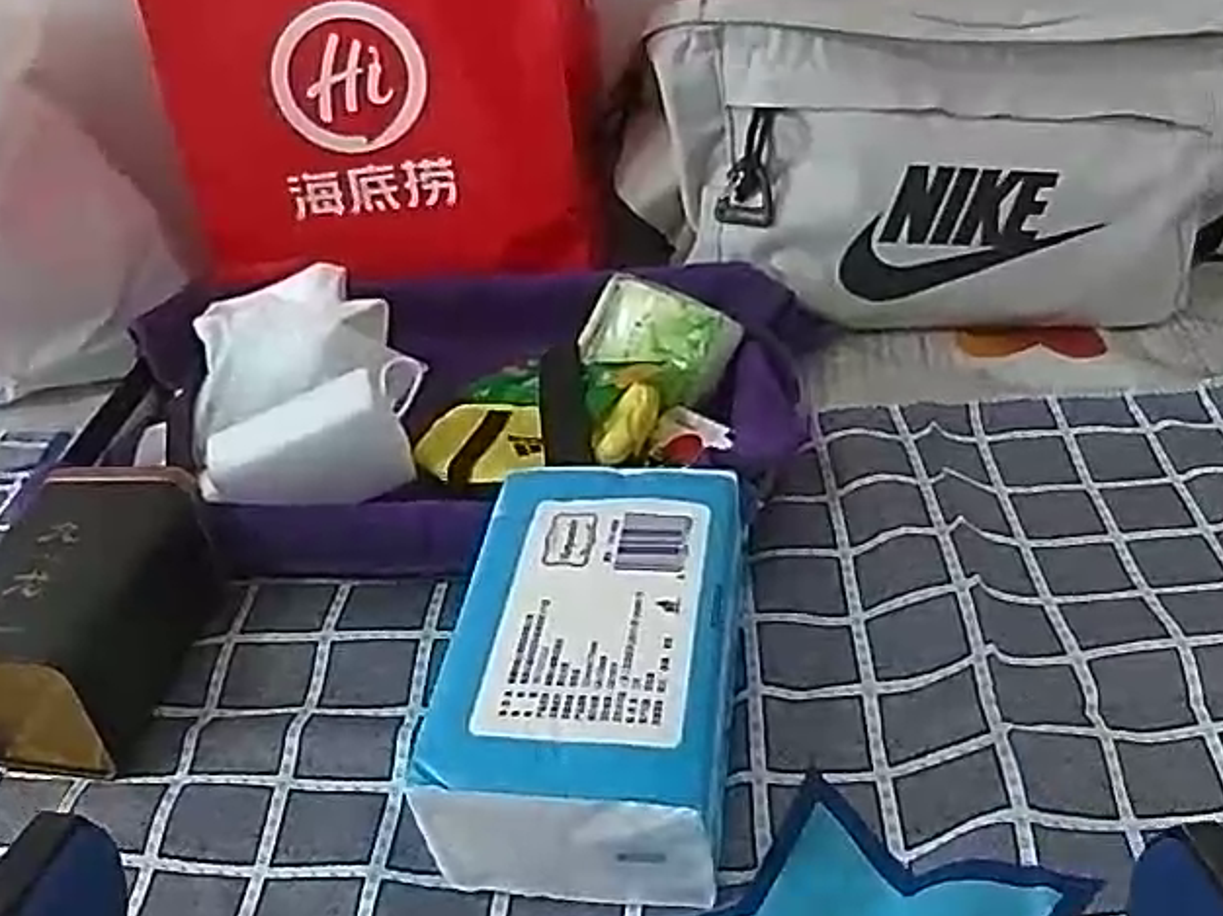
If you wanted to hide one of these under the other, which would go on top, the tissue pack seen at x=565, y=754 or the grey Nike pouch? the grey Nike pouch
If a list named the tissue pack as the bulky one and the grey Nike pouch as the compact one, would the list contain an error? yes
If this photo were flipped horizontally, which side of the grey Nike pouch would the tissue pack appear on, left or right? right
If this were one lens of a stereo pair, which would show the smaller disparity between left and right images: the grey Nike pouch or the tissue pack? the grey Nike pouch
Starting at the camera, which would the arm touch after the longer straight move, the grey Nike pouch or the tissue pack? the grey Nike pouch
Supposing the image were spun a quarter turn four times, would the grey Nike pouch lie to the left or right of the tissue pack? right
